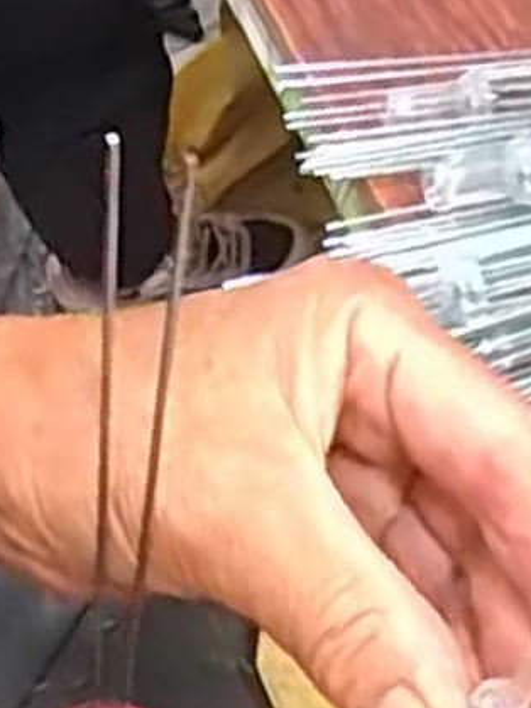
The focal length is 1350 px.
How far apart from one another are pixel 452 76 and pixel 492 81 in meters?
0.018

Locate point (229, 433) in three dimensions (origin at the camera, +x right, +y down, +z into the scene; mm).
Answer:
(-6, 14, 240)

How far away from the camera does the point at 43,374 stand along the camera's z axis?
25.5cm

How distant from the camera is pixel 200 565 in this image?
0.234 metres

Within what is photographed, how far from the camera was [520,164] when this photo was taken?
0.478 meters

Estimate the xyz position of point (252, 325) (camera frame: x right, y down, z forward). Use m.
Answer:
(-0.002, -0.006, 0.255)

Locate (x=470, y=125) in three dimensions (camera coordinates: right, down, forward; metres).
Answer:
(0.077, -0.085, 0.497)

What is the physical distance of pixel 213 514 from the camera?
0.758ft

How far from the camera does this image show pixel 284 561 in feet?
0.755

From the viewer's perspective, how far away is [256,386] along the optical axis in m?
0.249

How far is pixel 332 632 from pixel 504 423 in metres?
0.046

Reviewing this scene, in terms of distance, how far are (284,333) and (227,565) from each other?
4.5 cm

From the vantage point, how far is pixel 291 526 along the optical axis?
0.232 meters

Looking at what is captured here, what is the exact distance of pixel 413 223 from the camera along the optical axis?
476 mm

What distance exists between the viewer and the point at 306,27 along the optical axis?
567 millimetres
